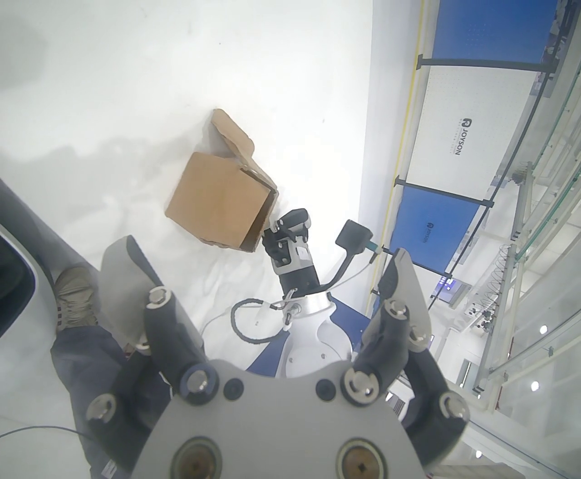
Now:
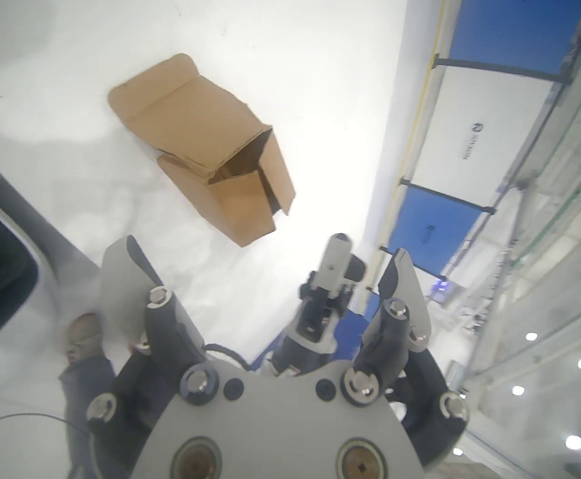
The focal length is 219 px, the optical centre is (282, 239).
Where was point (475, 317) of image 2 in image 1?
[483, 314]
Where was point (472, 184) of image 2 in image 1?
[467, 179]
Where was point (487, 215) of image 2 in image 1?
[485, 208]
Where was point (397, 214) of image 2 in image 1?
[395, 215]
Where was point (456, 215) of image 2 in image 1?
[454, 211]
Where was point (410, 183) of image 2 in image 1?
[405, 182]
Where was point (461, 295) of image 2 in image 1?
[468, 292]
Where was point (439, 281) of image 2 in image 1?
[444, 279]
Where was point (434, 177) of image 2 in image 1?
[428, 175]
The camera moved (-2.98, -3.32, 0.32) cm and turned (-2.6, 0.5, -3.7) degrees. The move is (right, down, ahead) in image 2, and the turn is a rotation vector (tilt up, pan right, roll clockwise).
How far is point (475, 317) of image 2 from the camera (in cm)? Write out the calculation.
Match in image 1: (483, 314)
Lens distortion: too large to triangulate
Estimated depth ≈ 489.4 cm
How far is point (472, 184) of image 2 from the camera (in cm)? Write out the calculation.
Match in image 1: (467, 179)
Lens distortion: too large to triangulate
Estimated depth ≈ 251.7 cm
